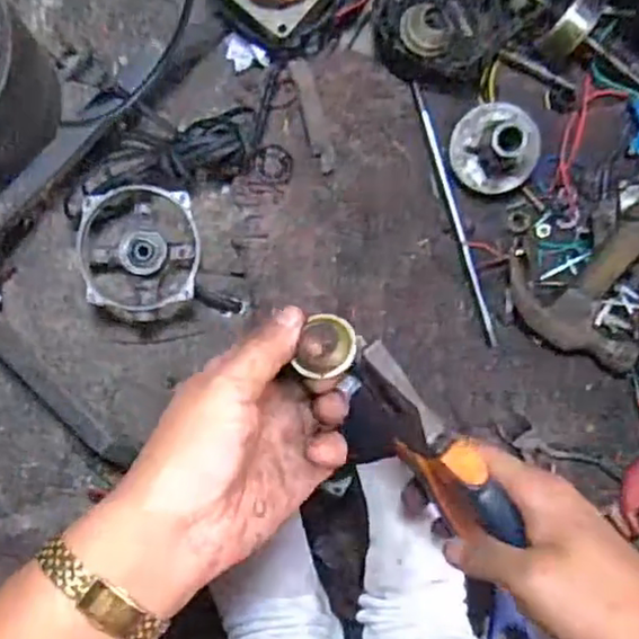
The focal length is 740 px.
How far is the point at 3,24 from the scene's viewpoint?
0.39 meters

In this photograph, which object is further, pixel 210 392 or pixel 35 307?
pixel 35 307

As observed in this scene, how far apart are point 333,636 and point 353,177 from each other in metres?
0.30

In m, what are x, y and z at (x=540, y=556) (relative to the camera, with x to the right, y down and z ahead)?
(0.096, 0.104, 0.328)

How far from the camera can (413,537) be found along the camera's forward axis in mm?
442

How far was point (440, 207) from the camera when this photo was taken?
0.53 meters

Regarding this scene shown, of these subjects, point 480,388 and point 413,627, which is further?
point 480,388

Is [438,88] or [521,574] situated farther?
[438,88]

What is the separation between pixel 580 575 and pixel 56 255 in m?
0.40

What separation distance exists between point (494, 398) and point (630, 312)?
10.7 cm

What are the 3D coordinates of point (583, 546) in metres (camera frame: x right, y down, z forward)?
(0.112, 0.098, 0.324)

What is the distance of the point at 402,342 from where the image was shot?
53.0 centimetres

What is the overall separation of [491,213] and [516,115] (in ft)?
0.21

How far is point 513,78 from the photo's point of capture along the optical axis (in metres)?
0.52

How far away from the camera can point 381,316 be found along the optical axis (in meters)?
0.53

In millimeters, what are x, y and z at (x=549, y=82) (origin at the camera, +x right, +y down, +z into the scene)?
(152, -157, 516)

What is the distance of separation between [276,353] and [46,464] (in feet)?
0.97

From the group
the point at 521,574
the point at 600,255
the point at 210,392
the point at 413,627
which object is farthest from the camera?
the point at 600,255

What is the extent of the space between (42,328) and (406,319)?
26.5 centimetres

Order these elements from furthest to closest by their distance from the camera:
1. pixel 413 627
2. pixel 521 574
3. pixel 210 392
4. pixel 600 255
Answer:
pixel 600 255
pixel 413 627
pixel 521 574
pixel 210 392

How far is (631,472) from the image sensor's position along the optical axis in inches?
20.59

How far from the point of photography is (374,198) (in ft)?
1.72

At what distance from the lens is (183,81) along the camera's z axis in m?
0.54
